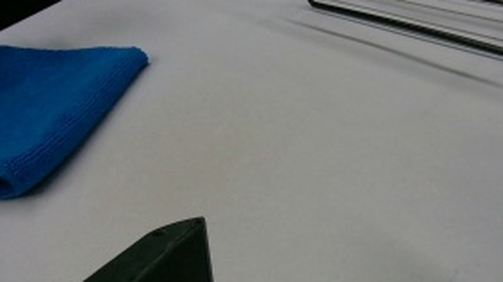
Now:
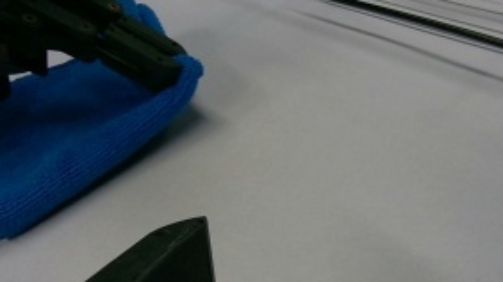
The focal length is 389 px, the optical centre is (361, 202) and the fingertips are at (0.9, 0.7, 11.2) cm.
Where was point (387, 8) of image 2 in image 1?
[372, 14]
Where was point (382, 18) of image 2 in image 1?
[367, 24]
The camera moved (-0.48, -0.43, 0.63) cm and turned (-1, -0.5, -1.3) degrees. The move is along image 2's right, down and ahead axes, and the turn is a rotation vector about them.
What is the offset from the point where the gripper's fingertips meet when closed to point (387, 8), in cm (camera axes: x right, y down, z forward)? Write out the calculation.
Match in image 1: (372, 14)
Lens distortion: small
Without the rotation = (372, 14) rotated by (1, 0.5, 1.3) degrees = (380, 6)
Shift in x = 380 - 387 = -7 px, too small to triangulate
Depth by eye: about 28.2 cm
Right of the camera = (x - centre x) * depth / focal length = (387 - 361) * 28.2 / 389 = 1.9 cm
Down from the camera = (y - centre y) * depth / focal length = (8 - 202) * 28.2 / 389 = -14.1 cm
Offset = (right, down, depth) - fingertips = (1.9, -14.1, 28.2) - (0.9, 0.7, 11.2) = (1.0, -14.8, 17.0) cm
Between the fingers? no
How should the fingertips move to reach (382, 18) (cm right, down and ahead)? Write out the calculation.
Match in image 1: (367, 24)
Lens distortion: small
Without the rotation = (367, 24) rotated by (1, 0.5, 1.3) degrees = (375, 16)
Shift in x = 375 - 382 = -7 px, too small to triangulate
Depth by eye: about 27.9 cm
Right of the camera = (x - centre x) * depth / focal length = (382 - 361) * 27.9 / 389 = 1.5 cm
Down from the camera = (y - centre y) * depth / focal length = (18 - 202) * 27.9 / 389 = -13.2 cm
Offset = (right, down, depth) - fingertips = (1.5, -13.2, 27.9) - (0.9, 0.7, 11.2) = (0.6, -13.9, 16.7) cm
Between the fingers? no
